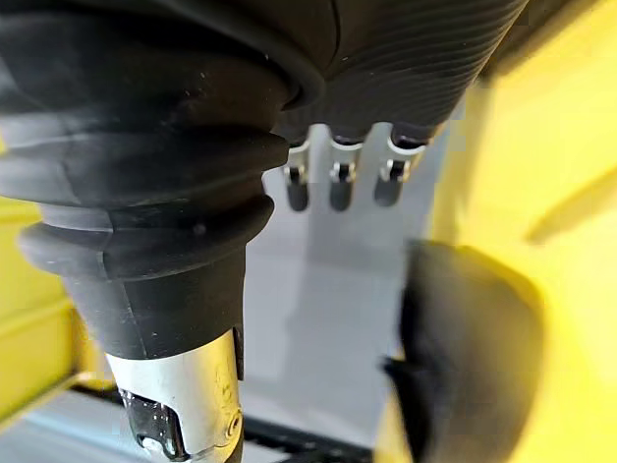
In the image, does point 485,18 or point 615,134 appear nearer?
point 485,18

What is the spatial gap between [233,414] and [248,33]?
97 mm

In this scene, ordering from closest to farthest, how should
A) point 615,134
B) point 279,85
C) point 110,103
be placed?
point 110,103 → point 279,85 → point 615,134

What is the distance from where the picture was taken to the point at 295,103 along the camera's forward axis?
76 millimetres

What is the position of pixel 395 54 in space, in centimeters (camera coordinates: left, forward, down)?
(-2.0, 7.1, -4.1)

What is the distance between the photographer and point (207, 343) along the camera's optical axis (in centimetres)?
7.5

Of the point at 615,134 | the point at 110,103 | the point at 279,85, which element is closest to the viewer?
the point at 110,103

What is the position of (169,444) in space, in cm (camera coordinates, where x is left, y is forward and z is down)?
(3.8, 7.9, 5.9)

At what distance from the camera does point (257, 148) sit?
0.203 ft

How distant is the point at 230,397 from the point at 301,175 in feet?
0.395

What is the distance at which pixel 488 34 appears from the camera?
2.65 inches

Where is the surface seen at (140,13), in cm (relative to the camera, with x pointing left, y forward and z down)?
(2.3, 4.0, -3.0)

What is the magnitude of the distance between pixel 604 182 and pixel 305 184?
132 millimetres

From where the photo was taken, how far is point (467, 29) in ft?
0.213

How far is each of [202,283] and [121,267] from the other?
17 millimetres

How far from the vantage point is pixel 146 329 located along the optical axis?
0.219ft

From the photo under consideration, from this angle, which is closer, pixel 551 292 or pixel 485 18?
pixel 485 18

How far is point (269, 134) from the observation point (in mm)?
67

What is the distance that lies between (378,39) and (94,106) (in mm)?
57

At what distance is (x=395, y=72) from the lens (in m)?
0.077

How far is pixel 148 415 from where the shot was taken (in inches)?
3.02

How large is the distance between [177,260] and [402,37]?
0.066 meters

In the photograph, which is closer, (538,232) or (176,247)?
(176,247)
